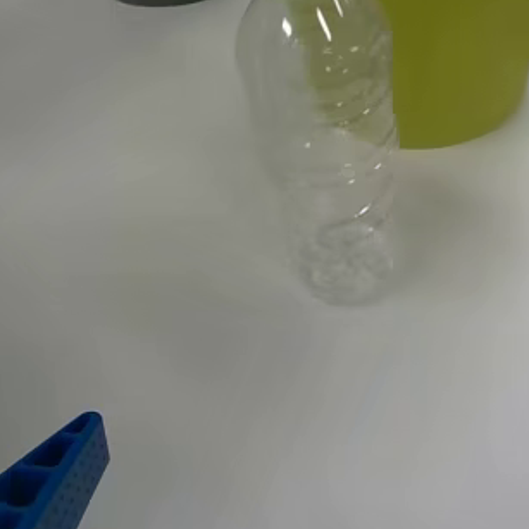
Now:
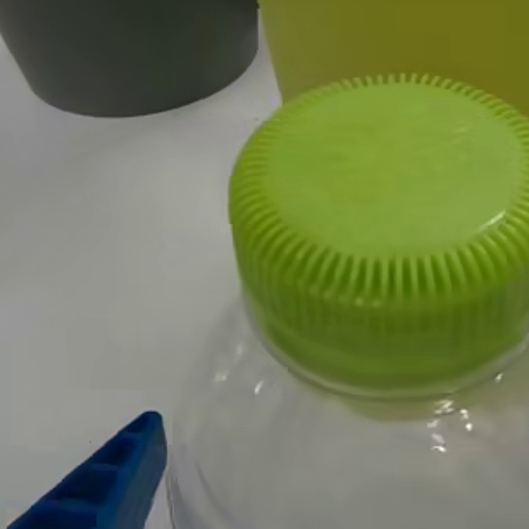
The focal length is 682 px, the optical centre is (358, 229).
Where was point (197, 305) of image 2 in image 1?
[233, 112]
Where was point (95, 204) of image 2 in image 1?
[160, 59]
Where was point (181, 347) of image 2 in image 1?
[225, 133]
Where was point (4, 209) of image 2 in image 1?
[100, 66]
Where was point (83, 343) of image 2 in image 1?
[164, 135]
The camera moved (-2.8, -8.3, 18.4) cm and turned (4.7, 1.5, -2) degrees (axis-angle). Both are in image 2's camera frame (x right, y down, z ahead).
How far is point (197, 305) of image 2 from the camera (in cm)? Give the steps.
Match in image 1: (233, 112)
Lens distortion: small
Corrected for the turn = (233, 112) rotated by (-4.7, -1.5, 2) degrees = (219, 164)
Shift in y = 164 - 305 = -141 px
Pixels from centre = 164 - 229 = -65 px
Depth = (focal length * move down - pixels from centre * move ahead) / shift = (682 * (-8.3) - (-65) * 18.4) / (-141) = (-5660.6 - (-1196)) / (-141) = -4464.6 / (-141) = 31.7 cm
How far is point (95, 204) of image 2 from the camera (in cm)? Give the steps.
Match in image 1: (160, 59)
Lens distortion: small
Corrected for the turn = (160, 59) rotated by (-4.7, -1.5, 2) degrees = (149, 109)
Shift in y = 109 - 204 = -95 px
Pixels from centre = 109 - 229 = -120 px
Depth = (focal length * move down - pixels from centre * move ahead) / shift = (682 * (-8.3) - (-120) * 18.4) / (-95) = (-5660.6 - (-2208)) / (-95) = -3452.6 / (-95) = 36.3 cm
